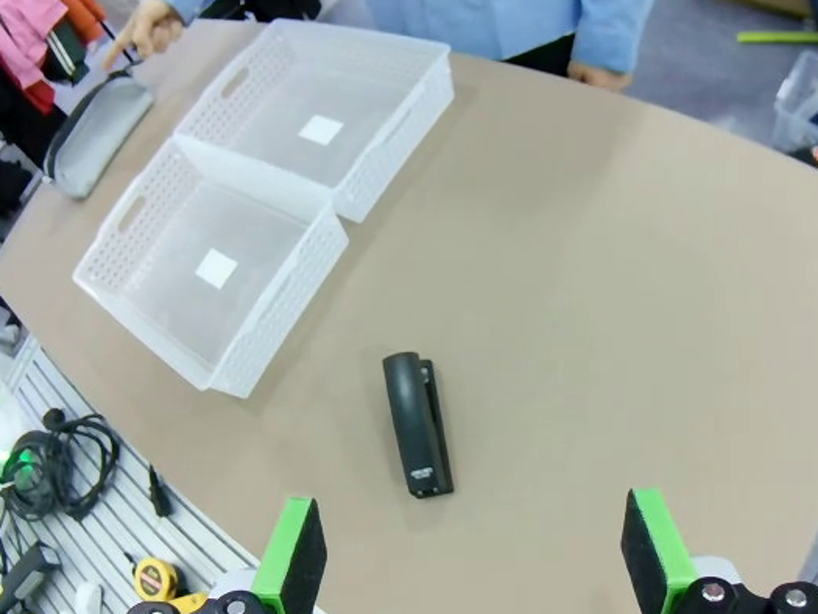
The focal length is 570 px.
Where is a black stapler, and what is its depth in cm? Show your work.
Location: (415, 426)
Edge pixels: (405, 353), (430, 495)
Apparent span = √((430 - 405)² + (495 - 353)²) = 144 px
True span ≈ 11.7 cm
Distance from the camera = focal length · true span / apparent span = 570 · 11.7 / 144 = 46.3 cm
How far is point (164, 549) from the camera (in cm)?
63.8
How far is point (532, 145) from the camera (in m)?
0.56
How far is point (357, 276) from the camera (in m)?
0.55
